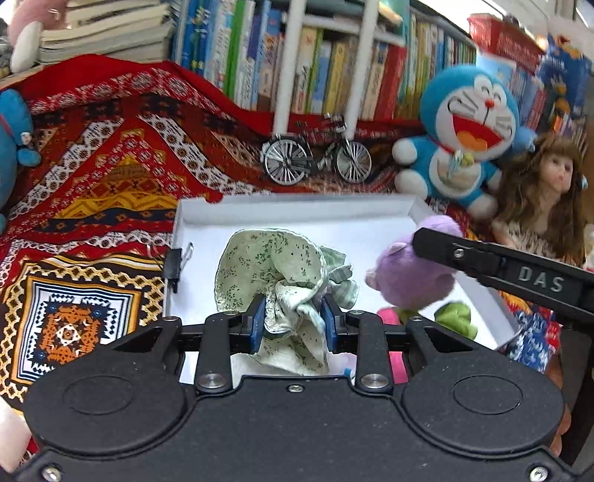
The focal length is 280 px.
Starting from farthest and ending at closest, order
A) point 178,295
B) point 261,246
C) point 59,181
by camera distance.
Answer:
point 59,181, point 178,295, point 261,246

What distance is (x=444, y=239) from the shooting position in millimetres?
126

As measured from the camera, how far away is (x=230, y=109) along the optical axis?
0.356 meters

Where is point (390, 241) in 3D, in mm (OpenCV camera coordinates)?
(115, 8, 321)

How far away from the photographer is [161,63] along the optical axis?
26.7 centimetres

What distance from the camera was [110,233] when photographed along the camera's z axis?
256 mm

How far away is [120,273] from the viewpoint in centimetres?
22.2

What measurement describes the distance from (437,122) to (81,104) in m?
0.494

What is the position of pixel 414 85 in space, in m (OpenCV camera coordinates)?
(0.223, -0.281, 0.433)

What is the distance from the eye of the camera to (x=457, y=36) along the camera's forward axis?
0.384m

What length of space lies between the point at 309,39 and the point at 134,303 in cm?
41.1

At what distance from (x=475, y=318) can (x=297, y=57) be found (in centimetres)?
39.4

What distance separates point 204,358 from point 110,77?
34.1 centimetres

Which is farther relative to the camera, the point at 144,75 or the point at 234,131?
the point at 234,131

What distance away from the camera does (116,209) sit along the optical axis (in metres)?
0.285

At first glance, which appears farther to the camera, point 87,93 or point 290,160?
point 290,160

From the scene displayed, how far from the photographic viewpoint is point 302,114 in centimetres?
41.1

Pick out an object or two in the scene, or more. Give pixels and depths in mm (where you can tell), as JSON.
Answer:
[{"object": "toy bicycle", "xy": [317, 156], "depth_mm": 406}, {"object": "blanket", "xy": [111, 178], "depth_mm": 306}, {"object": "cloth", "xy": [275, 274]}, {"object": "white tray", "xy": [297, 211], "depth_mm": 314}, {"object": "doll", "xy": [546, 193]}]
